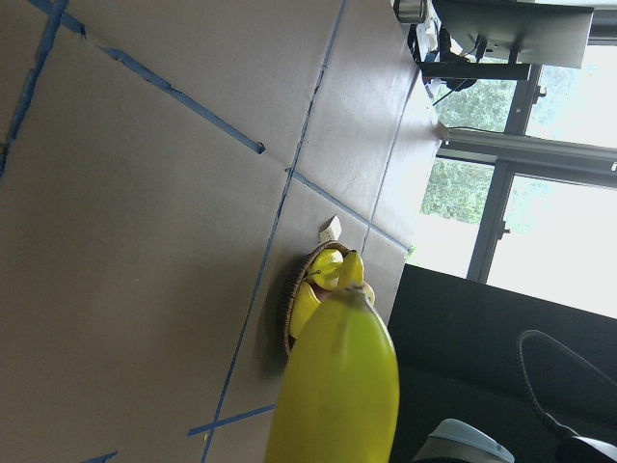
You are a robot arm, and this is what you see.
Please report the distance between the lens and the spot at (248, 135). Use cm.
58.1 cm
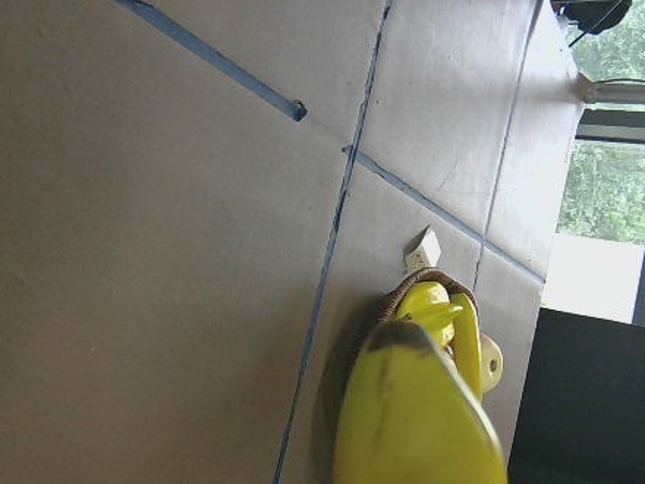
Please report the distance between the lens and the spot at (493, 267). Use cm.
101.1 cm
